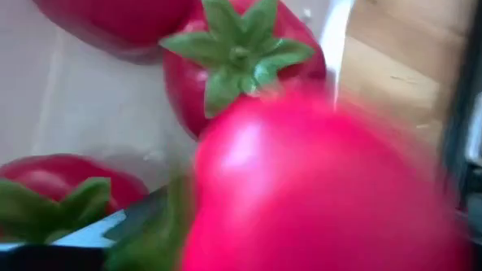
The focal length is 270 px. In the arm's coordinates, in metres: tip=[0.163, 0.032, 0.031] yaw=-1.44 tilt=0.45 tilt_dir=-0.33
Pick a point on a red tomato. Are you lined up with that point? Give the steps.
Red tomato: at (140, 20)
Going straight down, the gripper lands at: (258, 181)
Offset right in the image ≈ -0.061 m
Offset up in the image ≈ 0.074 m
Image right, in the arm's axes = (cos(yaw), sin(yaw)) = (cos(-1.44), sin(-1.44)) = (0.130, -0.991)
Image up, in the arm's axes = (-sin(yaw), cos(yaw)) = (0.991, 0.130)
Move = offset right × image right + offset up × image up = -0.061 × (0.130, -0.991) + 0.074 × (0.991, 0.130) = (0.065, 0.070) m
Goal = tip + move = (0.163, 0.032) + (0.065, 0.070) = (0.228, 0.102) m
Distance to move = √(0.065² + 0.070²) = 0.096 m
Lined up (within 0.02 m)? 0.096 ≥ 0.02, so no
